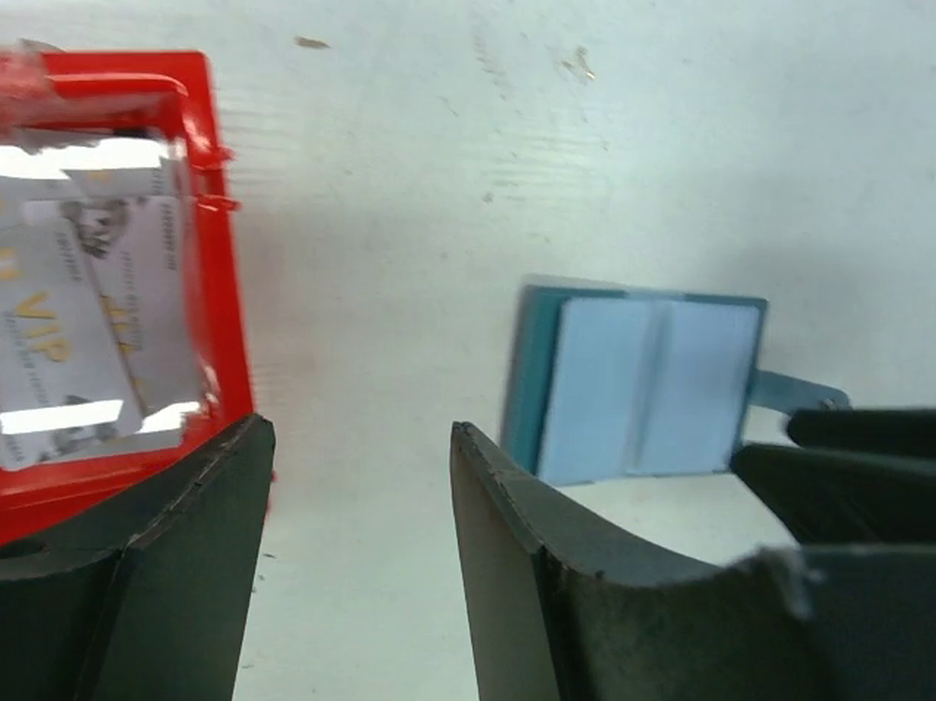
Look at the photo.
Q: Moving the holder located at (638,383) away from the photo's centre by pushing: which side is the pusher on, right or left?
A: left
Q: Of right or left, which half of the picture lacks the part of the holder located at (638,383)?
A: left
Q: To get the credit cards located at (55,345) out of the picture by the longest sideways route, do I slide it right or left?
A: right
